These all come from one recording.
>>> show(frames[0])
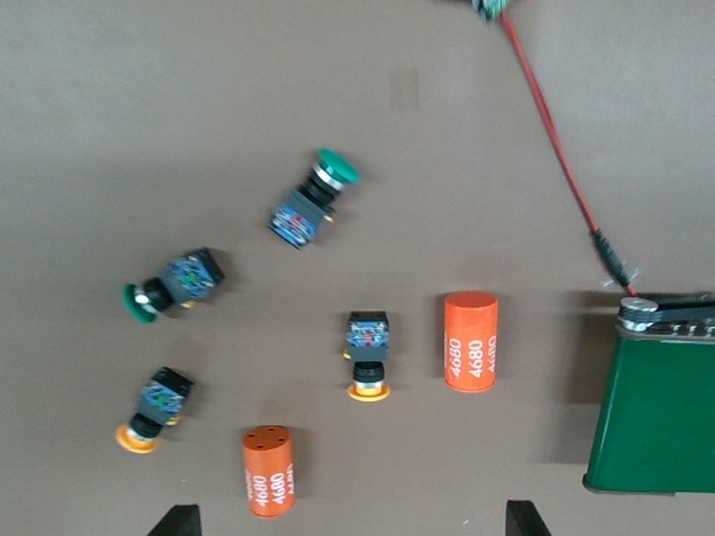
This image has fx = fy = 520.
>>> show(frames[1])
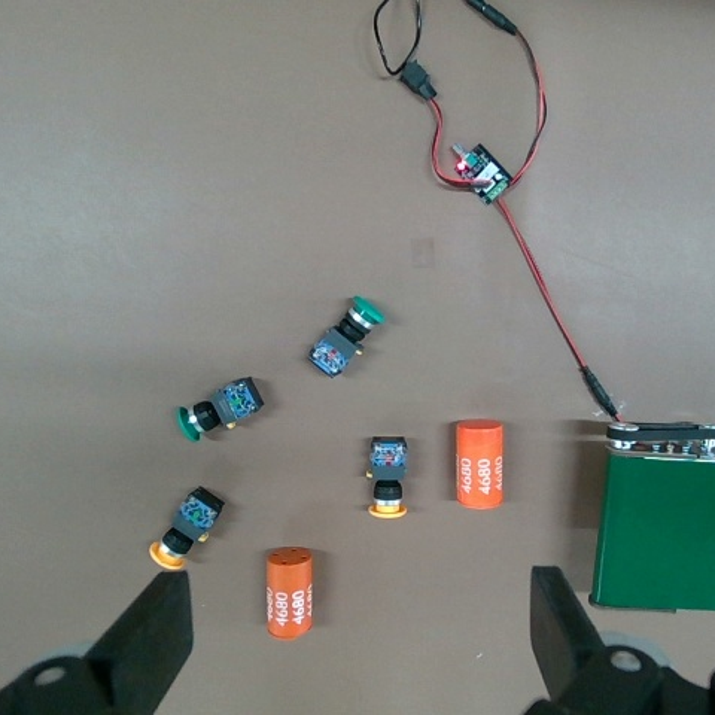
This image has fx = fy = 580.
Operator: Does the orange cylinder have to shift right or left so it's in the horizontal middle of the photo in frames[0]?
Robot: left
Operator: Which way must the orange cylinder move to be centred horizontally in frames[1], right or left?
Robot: left
